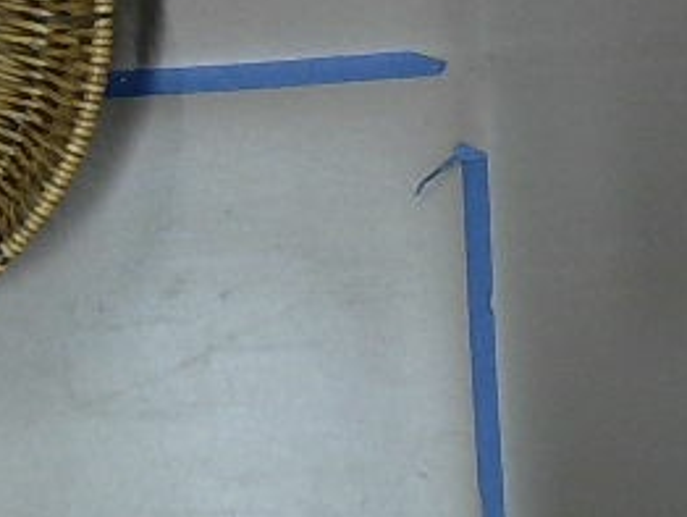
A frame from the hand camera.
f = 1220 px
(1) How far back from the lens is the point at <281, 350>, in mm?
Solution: approx. 472mm
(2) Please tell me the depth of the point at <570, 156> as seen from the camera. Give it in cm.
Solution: approx. 46cm
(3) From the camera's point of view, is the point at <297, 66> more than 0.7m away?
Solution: no
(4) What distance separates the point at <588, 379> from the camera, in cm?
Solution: approx. 46cm
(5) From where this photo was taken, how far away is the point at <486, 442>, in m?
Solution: approx. 0.47m
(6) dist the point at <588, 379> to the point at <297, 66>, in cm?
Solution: approx. 16cm
